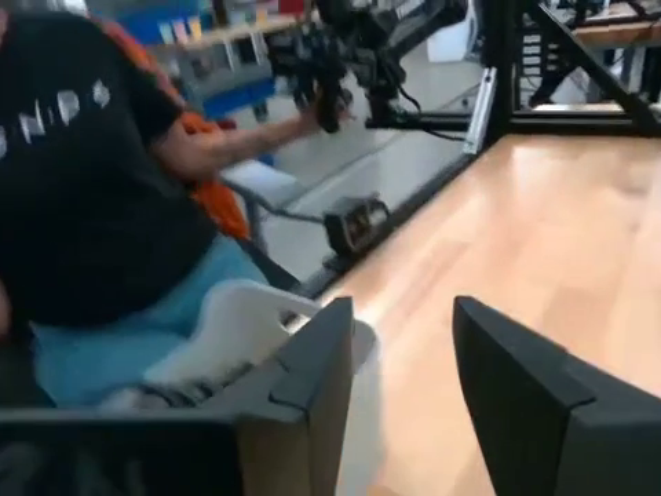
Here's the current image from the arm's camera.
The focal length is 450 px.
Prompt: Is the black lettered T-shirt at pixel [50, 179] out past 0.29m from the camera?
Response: yep

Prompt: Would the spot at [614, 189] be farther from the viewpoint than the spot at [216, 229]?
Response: nope

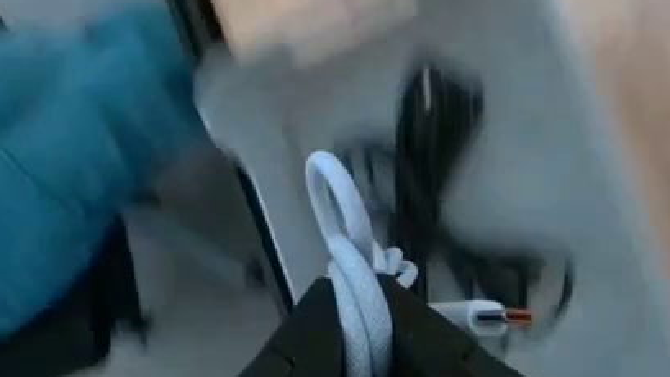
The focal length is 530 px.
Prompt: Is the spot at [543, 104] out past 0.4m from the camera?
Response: nope

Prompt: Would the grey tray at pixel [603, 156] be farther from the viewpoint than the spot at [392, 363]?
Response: yep

